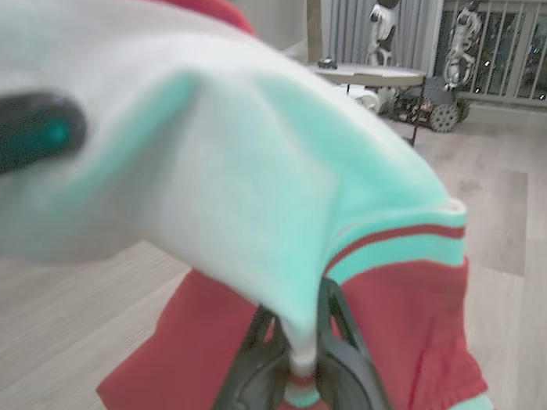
I need to know: is the surface at (x=375, y=22) nearer the camera than the surface at (x=536, y=242) is?
A. No B. Yes
A
Which is at a greater distance from the camera, the surface at (x=544, y=402) or the surface at (x=405, y=2)?
A. the surface at (x=544, y=402) B. the surface at (x=405, y=2)
B
Report the depth value at the surface at (x=418, y=23).
A. 11.1ft B. 6.5ft C. 3.8ft
A
In this picture, how far from the camera is the surface at (x=316, y=0)?
A. 9.4ft B. 14.6ft C. 3.8ft D. 6.0ft
A
Distance of the surface at (x=405, y=2) relative to the surface at (x=536, y=242)?
A. 9.0ft B. 14.6ft
A
What's the camera depth reading for the surface at (x=523, y=199)?
A. 5.7ft B. 3.8ft
A
